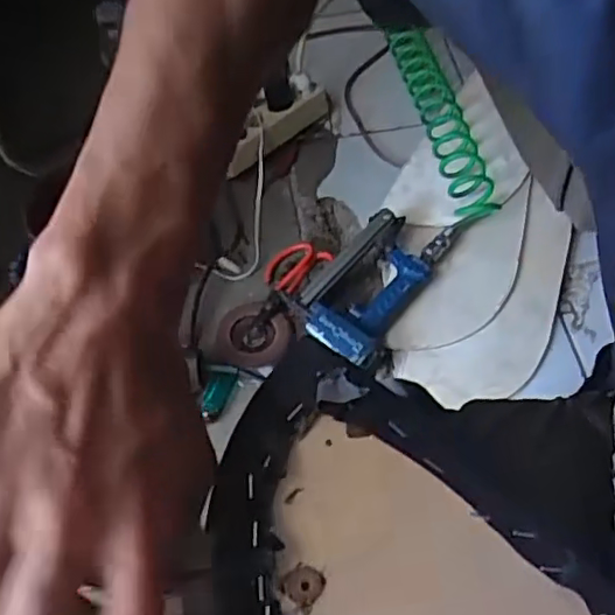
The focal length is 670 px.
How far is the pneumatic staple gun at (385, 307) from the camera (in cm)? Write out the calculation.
Edge pixels: (453, 227), (362, 368)
Actual size ≈ 21.2 cm
Apparent size = sqrt((453 - 362)^2 + (368 - 227)^2) = 168 px
Depth = focal length * actual size / apparent size = 670 * 21.2 / 168 = 84.5 cm
